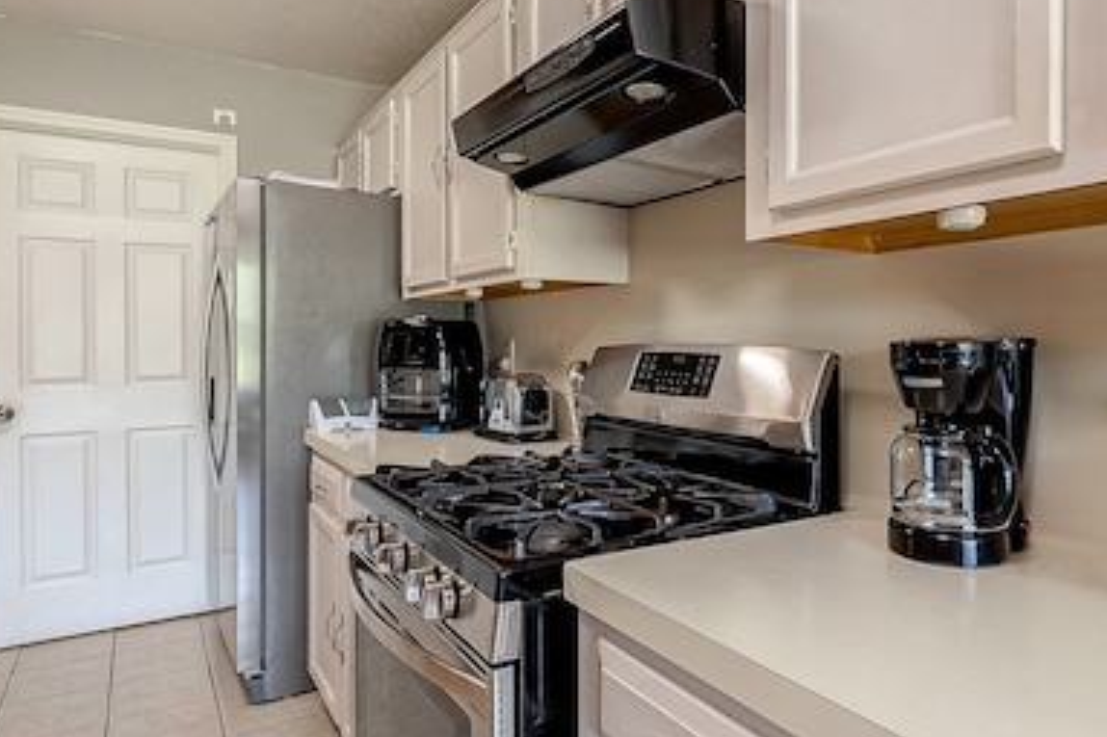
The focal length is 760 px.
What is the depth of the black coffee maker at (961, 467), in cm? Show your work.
Edges: (964, 337), (963, 567)
Real size ≈ 33.1 cm
Apparent size = sqrt((964 - 963)^2 + (567 - 337)^2) = 230 px
Depth = focal length * real size / apparent size = 760 * 33.1 / 230 = 109.4 cm
